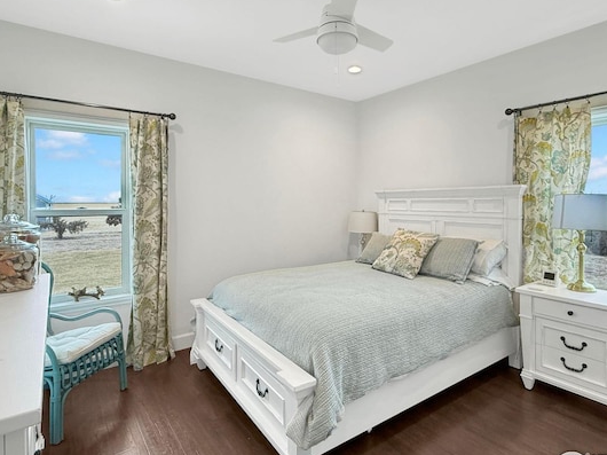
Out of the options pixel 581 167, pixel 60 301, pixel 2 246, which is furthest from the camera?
pixel 60 301

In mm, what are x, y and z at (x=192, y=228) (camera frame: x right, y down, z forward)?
(-1049, 9, 3474)

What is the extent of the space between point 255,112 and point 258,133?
215 mm

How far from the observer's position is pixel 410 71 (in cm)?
347

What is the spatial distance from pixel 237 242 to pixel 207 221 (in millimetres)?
378

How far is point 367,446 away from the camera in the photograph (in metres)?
2.04

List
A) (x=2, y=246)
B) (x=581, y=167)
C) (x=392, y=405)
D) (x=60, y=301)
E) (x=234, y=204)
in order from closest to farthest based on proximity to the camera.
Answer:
(x=2, y=246) < (x=392, y=405) < (x=581, y=167) < (x=60, y=301) < (x=234, y=204)

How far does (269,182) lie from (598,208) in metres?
2.89

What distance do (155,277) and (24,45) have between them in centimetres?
200

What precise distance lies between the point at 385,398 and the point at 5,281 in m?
1.93

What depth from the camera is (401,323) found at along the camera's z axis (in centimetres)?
210

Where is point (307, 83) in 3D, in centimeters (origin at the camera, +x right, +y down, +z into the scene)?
(5, -159, 387)

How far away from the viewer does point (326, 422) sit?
5.48ft

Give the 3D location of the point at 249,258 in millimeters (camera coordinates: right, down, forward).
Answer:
(-565, 325, 3802)

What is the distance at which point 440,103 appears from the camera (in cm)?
355

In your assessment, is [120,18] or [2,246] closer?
[2,246]

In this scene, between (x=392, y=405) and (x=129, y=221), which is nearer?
(x=392, y=405)

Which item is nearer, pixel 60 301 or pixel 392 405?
pixel 392 405

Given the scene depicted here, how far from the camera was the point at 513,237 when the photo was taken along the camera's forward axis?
9.47 feet

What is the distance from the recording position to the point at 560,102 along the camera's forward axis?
2.60 m

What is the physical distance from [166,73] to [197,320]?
2209 millimetres

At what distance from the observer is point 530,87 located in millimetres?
2839

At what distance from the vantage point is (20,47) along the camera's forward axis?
2747 mm
